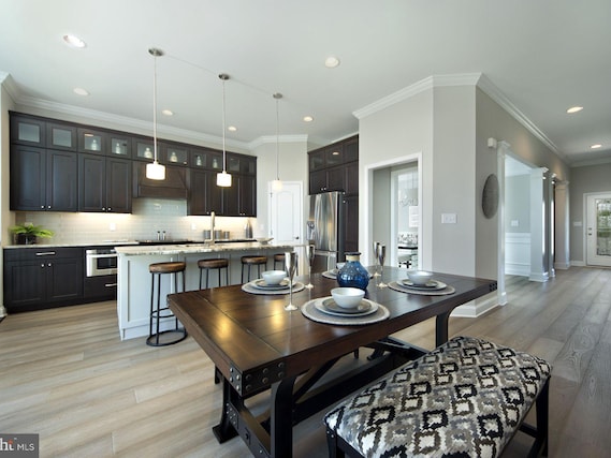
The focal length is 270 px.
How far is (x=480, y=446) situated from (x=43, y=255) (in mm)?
4889

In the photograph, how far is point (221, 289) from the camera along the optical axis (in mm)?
1671

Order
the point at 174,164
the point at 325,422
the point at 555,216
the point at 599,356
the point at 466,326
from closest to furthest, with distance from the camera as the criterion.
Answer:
the point at 325,422 → the point at 599,356 → the point at 466,326 → the point at 174,164 → the point at 555,216

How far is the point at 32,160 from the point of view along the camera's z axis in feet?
12.4

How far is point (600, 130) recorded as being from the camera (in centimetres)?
502

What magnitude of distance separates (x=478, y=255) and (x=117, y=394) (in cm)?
380

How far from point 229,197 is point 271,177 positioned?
960mm

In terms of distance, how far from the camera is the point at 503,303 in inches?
152

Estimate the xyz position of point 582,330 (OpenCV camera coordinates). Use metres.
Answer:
(2.94, 1.08, 2.86)

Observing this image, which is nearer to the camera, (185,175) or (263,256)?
(263,256)

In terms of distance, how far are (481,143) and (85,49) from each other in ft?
15.1

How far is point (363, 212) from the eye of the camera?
13.9ft

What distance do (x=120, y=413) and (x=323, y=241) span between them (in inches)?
148

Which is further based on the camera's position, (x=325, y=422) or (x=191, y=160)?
(x=191, y=160)

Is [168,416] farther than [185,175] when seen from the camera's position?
No

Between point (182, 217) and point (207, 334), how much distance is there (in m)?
4.80

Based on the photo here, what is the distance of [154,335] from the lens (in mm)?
2813

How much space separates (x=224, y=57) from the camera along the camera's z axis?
296 cm

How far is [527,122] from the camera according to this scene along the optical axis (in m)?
4.53

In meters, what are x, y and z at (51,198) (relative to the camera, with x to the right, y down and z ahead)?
(-3.61, -0.43, 3.90)

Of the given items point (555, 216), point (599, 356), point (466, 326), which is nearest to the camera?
point (599, 356)

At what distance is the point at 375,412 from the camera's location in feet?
3.19

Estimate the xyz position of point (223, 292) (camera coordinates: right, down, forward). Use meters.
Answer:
(-0.48, 0.37, 1.61)
